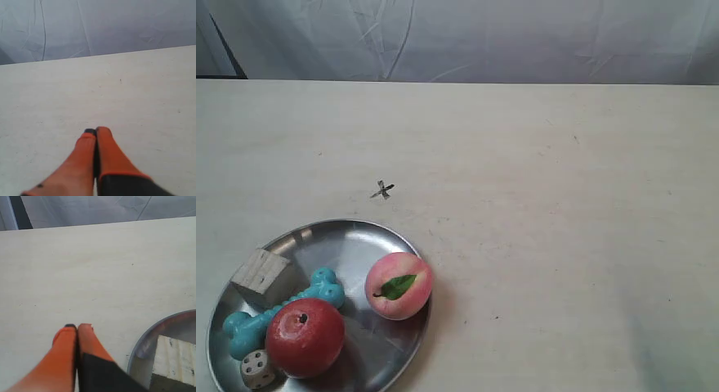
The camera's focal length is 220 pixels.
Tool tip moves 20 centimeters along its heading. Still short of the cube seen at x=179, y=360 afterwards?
No.
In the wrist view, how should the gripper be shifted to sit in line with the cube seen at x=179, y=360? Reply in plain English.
About 10.2 centimeters right and 8.2 centimeters down.
